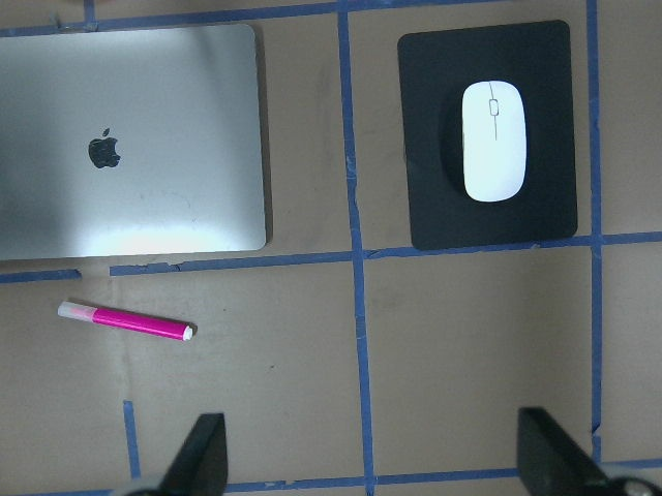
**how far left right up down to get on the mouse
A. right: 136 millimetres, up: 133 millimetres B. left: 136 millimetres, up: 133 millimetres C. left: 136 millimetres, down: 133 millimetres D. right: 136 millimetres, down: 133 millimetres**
A

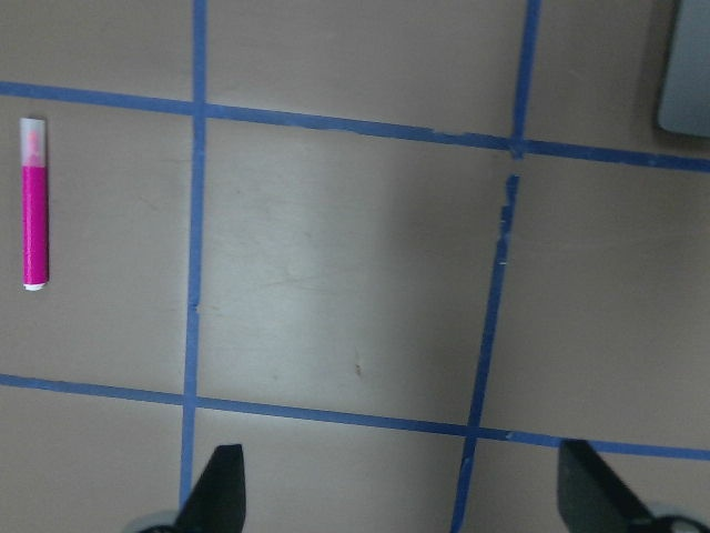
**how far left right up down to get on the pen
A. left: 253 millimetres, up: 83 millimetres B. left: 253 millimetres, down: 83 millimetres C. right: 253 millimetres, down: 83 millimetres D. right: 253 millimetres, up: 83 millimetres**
A

